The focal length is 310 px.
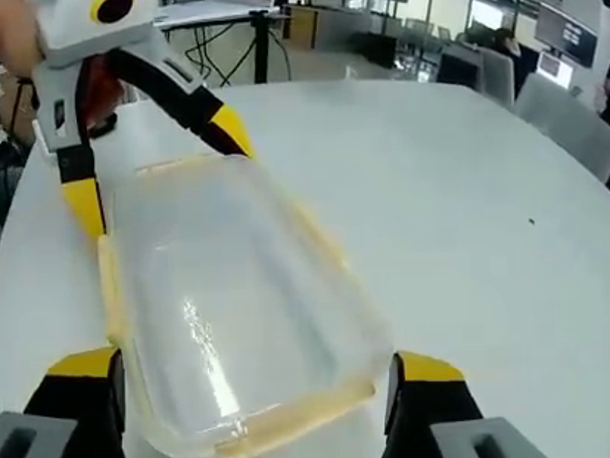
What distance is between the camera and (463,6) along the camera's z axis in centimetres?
382.4

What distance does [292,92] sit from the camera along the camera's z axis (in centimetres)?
53.8

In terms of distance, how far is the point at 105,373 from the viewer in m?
0.076

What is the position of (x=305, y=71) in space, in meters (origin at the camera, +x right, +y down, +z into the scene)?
(0.061, -1.811, 3.267)

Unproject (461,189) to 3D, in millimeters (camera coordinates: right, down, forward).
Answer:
(207, -47, 367)

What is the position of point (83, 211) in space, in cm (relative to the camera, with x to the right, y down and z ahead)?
(-12.2, -0.8, 14.0)

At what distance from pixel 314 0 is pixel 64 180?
5623 millimetres

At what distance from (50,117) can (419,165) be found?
40.2cm

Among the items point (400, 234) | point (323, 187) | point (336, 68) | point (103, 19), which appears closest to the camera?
point (103, 19)

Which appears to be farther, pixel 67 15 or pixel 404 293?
pixel 404 293

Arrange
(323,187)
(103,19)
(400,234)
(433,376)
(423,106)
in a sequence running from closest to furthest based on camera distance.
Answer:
(433,376), (103,19), (400,234), (323,187), (423,106)

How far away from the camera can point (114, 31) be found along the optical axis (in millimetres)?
130

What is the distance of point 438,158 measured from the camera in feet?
1.379

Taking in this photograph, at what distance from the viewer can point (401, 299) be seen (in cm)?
23.3

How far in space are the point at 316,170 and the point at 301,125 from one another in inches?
4.62

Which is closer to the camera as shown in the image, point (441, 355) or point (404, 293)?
point (441, 355)

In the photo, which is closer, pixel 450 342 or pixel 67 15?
pixel 67 15

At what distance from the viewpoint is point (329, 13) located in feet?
12.428

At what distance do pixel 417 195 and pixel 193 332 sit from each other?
0.279 m

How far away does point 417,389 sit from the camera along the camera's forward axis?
8.4cm

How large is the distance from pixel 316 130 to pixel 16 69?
37.3cm

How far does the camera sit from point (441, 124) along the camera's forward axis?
53.0 centimetres

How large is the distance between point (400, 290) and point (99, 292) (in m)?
0.231
